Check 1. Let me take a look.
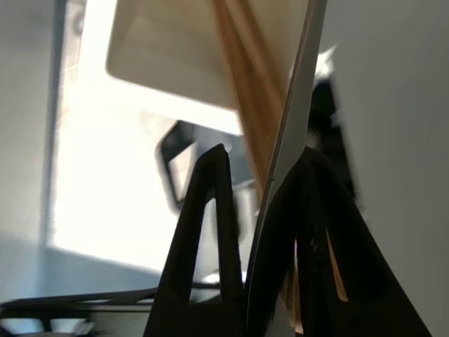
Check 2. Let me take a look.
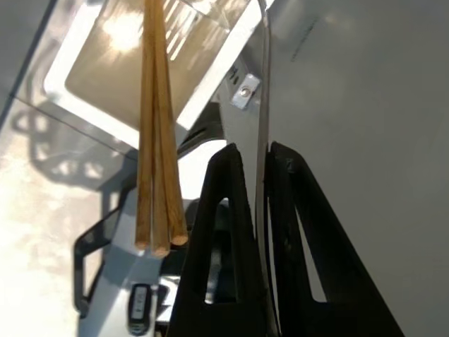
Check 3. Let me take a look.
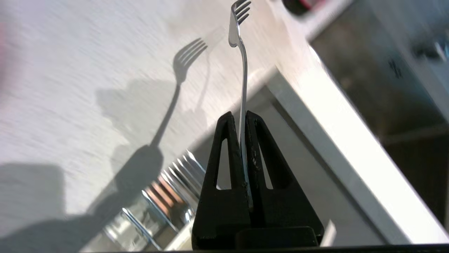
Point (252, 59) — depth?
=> approx. 29.8 cm
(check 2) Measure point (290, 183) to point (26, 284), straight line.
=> approx. 111.4 cm
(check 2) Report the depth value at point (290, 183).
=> approx. 9.2 cm
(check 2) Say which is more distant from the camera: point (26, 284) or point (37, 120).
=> point (26, 284)
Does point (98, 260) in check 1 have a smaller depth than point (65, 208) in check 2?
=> no
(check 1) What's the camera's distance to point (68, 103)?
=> approx. 94.1 cm
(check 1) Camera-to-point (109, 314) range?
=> approx. 41.6 cm
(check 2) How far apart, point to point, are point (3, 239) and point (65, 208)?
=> approx. 17.2 cm
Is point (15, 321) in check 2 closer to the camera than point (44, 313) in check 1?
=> no
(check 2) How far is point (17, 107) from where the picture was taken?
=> approx. 88.0 cm
